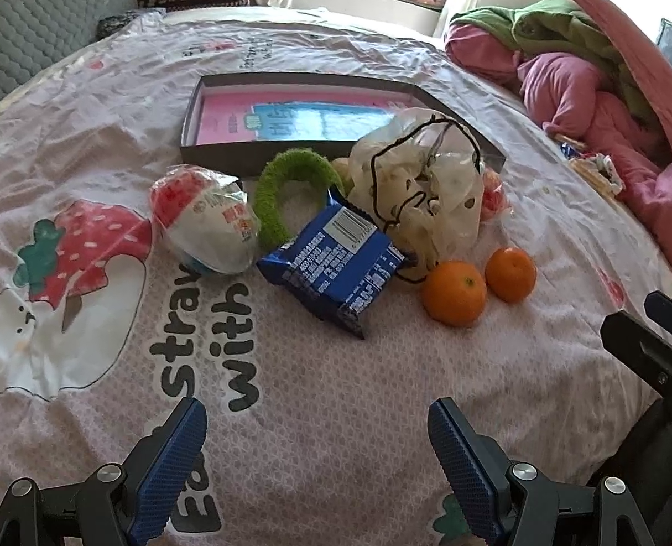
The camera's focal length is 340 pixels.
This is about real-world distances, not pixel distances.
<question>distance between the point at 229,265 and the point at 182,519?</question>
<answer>12.8 cm</answer>
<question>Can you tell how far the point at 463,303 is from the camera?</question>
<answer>18.4 cm</answer>
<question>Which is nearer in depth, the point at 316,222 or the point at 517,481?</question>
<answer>the point at 517,481</answer>
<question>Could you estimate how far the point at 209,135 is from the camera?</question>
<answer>30.0 cm</answer>
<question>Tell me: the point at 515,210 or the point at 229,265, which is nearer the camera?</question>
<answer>the point at 229,265</answer>
